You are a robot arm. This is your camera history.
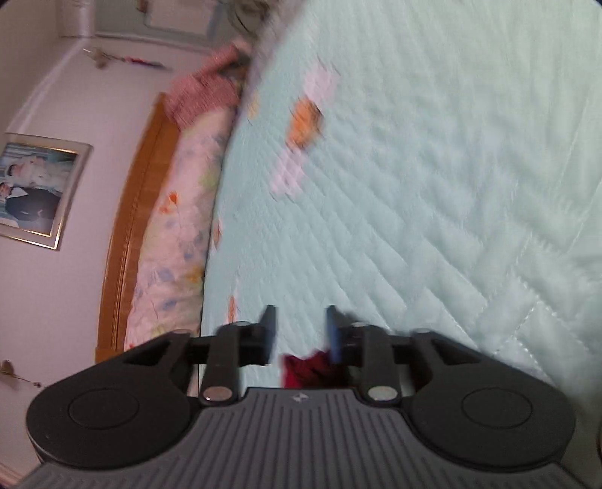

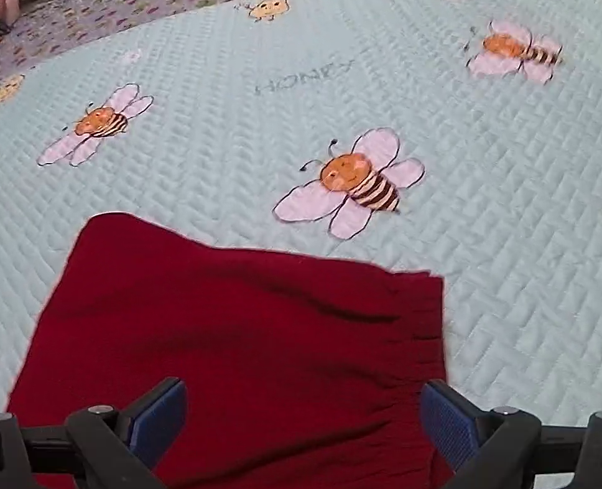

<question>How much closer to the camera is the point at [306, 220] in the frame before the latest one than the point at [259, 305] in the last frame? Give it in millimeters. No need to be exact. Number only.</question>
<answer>46</answer>
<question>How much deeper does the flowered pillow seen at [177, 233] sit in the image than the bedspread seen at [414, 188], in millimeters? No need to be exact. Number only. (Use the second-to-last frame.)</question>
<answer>752</answer>
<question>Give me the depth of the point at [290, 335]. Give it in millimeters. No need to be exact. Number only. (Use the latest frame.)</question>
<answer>271</answer>
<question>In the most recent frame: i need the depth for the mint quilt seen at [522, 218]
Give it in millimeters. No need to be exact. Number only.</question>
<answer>336</answer>
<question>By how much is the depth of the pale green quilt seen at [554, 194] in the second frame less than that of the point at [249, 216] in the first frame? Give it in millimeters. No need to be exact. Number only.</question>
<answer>103</answer>
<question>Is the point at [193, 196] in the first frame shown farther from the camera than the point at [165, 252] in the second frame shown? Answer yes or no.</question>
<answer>yes</answer>
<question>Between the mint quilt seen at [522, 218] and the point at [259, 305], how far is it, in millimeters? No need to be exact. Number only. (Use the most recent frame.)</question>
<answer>214</answer>
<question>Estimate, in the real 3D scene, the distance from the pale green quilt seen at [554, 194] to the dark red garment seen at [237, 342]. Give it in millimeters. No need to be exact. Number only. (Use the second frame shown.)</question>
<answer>279</answer>
